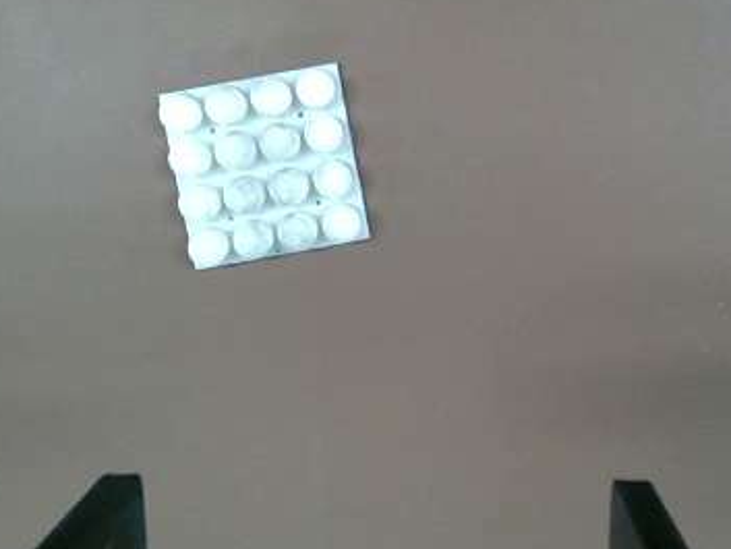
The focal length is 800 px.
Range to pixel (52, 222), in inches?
Depth: 23.6 in.
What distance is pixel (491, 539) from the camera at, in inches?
Pixel (491, 539) sits about 24.4 in away.
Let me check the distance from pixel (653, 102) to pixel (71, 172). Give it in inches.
Around 16.6 in.
